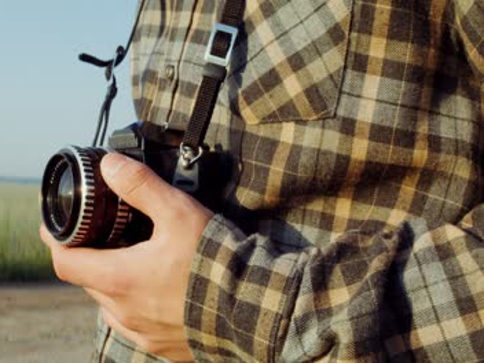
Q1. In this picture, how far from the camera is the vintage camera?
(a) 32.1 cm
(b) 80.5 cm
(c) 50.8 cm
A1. (b)

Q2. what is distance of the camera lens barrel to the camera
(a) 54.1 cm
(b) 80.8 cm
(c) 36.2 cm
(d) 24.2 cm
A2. (b)

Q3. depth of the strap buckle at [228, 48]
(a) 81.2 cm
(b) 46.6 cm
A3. (a)

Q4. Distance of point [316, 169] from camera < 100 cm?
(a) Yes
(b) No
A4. (a)

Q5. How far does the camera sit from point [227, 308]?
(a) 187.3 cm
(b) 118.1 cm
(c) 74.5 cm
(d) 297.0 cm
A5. (c)

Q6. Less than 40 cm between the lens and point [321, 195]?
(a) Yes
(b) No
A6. (b)

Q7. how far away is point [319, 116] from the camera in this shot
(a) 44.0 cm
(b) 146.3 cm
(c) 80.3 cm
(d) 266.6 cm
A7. (c)

